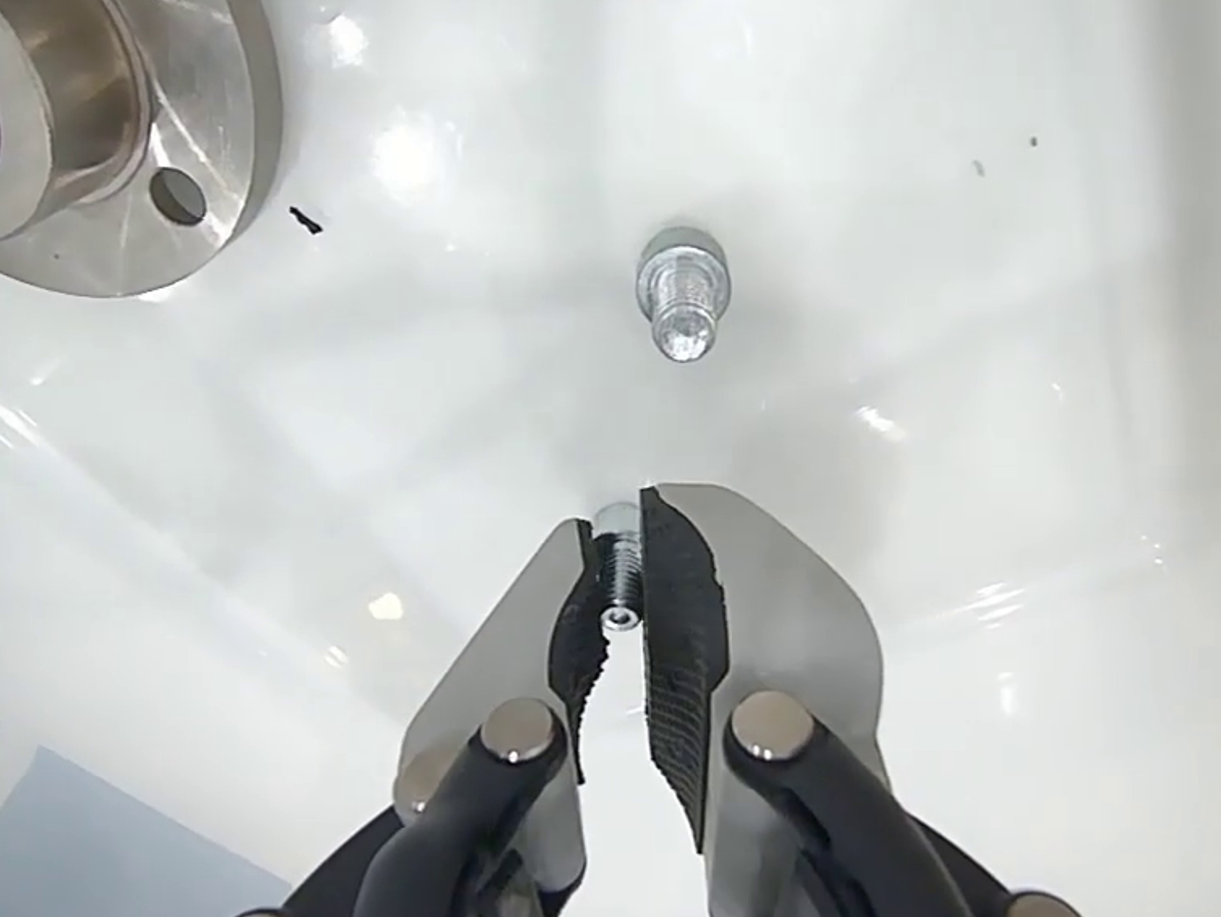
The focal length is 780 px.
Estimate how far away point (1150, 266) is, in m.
0.108
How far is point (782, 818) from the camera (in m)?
0.080
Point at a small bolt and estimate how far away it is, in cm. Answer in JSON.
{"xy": [685, 281], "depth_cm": 10.5}
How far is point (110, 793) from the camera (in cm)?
19.6
